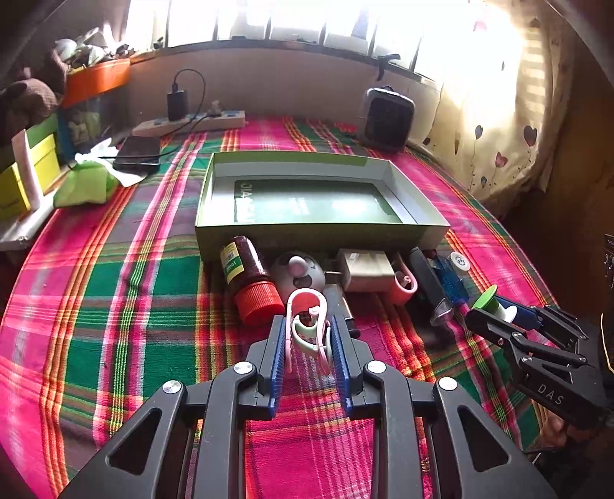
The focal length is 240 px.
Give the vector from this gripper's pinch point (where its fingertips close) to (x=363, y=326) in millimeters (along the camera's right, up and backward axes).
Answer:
(42, -13, -33)

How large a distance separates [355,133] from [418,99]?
0.331 m

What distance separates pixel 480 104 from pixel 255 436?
0.811 meters

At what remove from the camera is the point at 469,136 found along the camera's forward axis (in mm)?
492

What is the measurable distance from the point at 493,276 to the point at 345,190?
223 mm

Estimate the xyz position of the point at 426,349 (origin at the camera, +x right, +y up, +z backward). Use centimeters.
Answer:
(9.2, -6.7, -15.5)

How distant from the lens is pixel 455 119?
51.3 centimetres

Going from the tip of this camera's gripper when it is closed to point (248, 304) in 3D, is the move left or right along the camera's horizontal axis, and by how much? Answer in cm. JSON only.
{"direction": "left", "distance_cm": 3.4}

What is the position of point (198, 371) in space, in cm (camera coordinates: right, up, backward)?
(-6.6, -6.8, -12.3)

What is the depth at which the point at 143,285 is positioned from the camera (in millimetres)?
153

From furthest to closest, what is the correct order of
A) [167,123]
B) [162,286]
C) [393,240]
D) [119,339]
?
[167,123], [393,240], [162,286], [119,339]

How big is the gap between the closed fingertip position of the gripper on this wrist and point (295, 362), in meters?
0.030

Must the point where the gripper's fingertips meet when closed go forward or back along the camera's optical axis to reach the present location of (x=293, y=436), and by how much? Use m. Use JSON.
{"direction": "back", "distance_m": 0.024}

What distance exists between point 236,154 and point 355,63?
1.641ft

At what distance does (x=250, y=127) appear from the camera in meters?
0.442

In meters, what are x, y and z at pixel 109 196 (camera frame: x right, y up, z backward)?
(-0.250, 0.082, -0.215)

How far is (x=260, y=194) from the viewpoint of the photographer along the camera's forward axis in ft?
0.836

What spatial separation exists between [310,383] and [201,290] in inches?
3.98

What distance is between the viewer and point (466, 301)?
0.641ft

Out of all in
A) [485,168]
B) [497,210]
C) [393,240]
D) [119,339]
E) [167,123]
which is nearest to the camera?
[119,339]

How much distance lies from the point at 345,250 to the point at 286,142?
30.2 centimetres

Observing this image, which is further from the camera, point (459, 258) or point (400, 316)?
point (459, 258)

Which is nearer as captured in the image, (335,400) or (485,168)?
(335,400)

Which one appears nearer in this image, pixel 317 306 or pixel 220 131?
pixel 317 306

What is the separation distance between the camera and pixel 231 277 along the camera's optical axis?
0.144 metres

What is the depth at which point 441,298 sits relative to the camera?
0.160 meters

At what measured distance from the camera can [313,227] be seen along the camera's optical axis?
0.584ft
